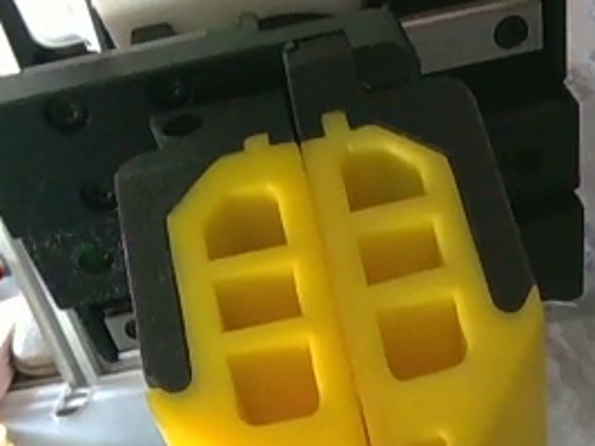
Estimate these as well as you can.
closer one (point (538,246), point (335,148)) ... Point (335,148)
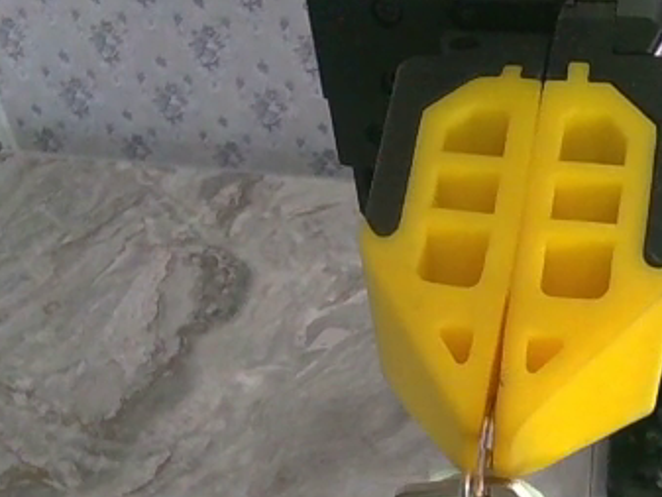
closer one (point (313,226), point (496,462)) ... Point (496,462)
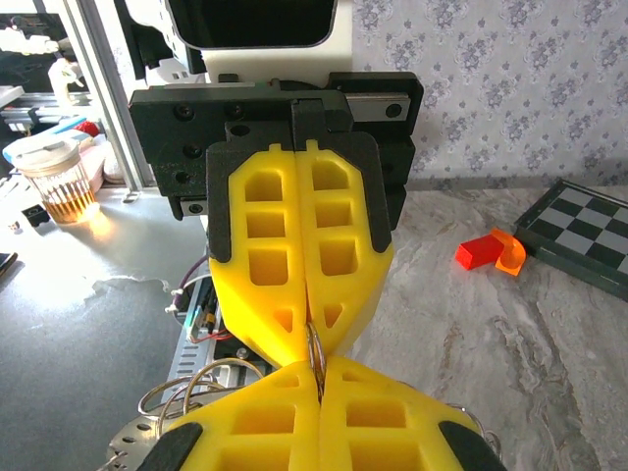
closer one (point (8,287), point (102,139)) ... Point (8,287)
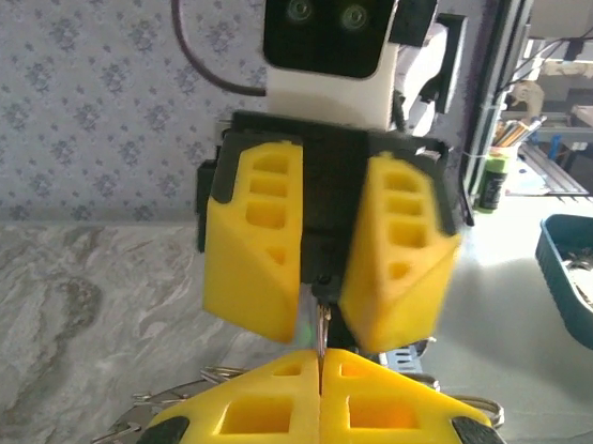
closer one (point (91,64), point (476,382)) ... Point (476,382)
